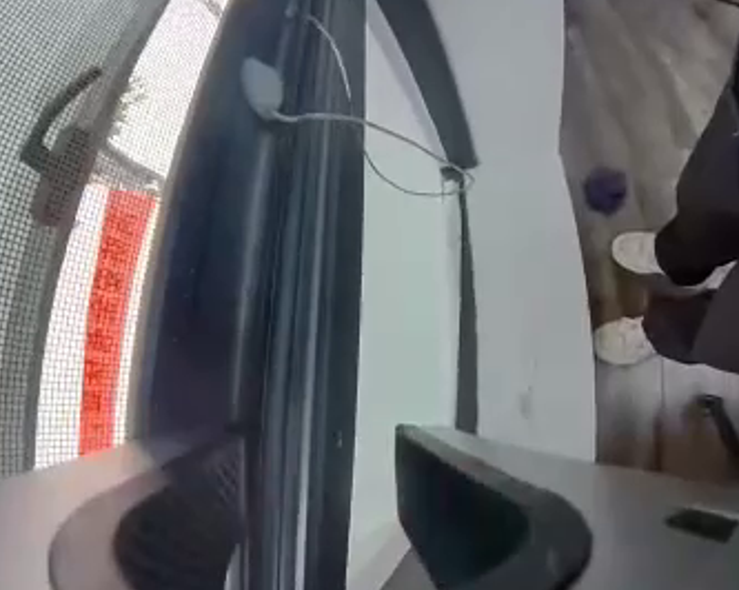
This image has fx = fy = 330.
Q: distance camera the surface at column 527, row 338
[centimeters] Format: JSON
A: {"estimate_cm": 86.3}
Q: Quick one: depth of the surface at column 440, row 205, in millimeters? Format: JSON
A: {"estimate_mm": 971}
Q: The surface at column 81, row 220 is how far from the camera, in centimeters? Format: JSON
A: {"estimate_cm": 27.6}
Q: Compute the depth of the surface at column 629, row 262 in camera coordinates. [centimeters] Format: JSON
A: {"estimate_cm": 81.7}
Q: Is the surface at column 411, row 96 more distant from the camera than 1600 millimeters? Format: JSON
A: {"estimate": false}
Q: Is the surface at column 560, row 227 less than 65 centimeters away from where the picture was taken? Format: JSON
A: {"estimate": false}
